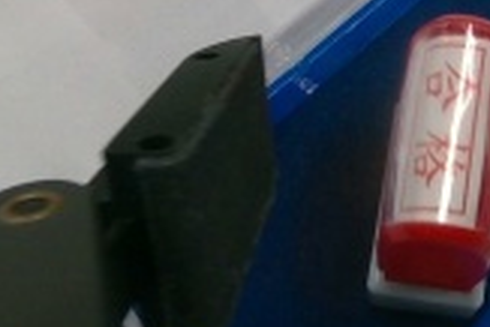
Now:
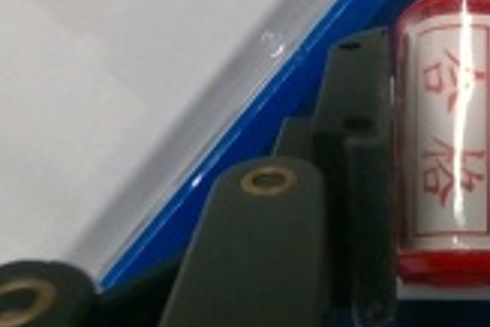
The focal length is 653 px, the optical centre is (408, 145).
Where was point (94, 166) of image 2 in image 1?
[98, 146]
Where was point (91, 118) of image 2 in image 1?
[103, 104]
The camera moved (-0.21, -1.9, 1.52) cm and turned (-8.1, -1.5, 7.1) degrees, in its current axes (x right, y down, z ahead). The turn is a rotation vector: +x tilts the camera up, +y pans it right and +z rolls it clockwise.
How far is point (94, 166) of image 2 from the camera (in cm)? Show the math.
Same point in image 1: (98, 146)
Lens distortion: small
Corrected for the turn = (98, 146) rotated by (8.1, 1.5, -7.1) degrees = (114, 91)
Shift in y = 91 - 166 = -75 px
Pixels from centre = 91 - 145 = -54 px
Depth = (focal length * move down - pixels from centre * move ahead) / shift = (653 * (-1.9) - (-54) * 1.52) / (-75) = (-1240.7 - (-82.08)) / (-75) = -1158.62 / (-75) = 15.4 cm
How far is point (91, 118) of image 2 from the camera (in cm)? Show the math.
Same point in image 1: (103, 104)
Lens distortion: small
Corrected for the turn = (103, 104) rotated by (8.1, 1.5, -7.1) degrees = (111, 49)
Shift in y = 49 - 118 = -69 px
Pixels from centre = 49 - 145 = -96 px
Depth = (focal length * move down - pixels from centre * move ahead) / shift = (653 * (-1.9) - (-96) * 1.52) / (-69) = (-1240.7 - (-145.92)) / (-69) = -1094.78 / (-69) = 15.9 cm
